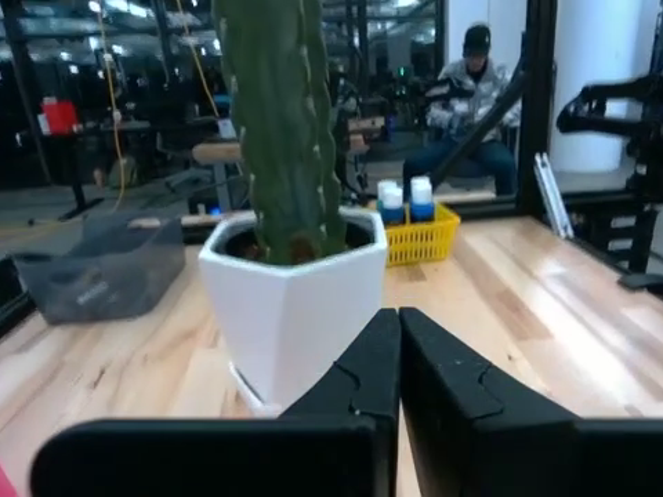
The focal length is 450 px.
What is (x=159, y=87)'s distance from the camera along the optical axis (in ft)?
14.035

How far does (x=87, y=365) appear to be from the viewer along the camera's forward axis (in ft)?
1.479

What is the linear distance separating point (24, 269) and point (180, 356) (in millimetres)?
215

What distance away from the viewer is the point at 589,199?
76.7 centimetres

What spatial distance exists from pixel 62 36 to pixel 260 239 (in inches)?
193.82

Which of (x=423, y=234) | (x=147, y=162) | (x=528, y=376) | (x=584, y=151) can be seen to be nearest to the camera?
(x=528, y=376)

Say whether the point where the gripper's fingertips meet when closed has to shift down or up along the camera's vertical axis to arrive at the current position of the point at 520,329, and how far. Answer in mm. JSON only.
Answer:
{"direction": "down", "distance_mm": 61}

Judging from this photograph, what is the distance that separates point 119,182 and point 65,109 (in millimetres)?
895

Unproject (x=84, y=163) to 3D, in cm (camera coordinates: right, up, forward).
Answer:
(-234.1, 81.0, 441.9)

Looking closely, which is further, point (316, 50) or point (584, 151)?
point (584, 151)

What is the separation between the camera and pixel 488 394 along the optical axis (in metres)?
0.063

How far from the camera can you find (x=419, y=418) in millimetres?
84

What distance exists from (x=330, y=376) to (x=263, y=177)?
0.242m

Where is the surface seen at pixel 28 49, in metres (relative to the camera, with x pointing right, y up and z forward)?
(-2.718, 1.797, 4.202)

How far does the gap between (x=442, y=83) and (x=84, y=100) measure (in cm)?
372.9

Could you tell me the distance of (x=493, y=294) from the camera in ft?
1.668

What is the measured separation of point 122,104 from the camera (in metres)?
4.213

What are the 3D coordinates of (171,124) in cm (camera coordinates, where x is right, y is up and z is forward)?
(-136.3, 106.4, 395.2)

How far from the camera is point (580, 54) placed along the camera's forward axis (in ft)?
10.923

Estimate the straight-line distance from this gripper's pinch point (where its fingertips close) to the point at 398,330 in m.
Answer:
0.020

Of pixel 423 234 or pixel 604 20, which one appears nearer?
pixel 423 234

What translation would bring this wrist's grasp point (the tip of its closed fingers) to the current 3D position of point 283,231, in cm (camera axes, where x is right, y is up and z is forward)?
(-5.0, 3.2, 20.5)

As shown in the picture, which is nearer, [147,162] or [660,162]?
[660,162]

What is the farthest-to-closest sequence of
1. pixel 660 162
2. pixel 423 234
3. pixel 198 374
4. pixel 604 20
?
pixel 604 20
pixel 660 162
pixel 423 234
pixel 198 374

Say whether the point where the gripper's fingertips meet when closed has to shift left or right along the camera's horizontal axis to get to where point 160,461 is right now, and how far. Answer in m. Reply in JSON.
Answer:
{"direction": "left", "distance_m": 0.031}

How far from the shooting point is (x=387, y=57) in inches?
155.68

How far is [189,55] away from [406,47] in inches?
78.06
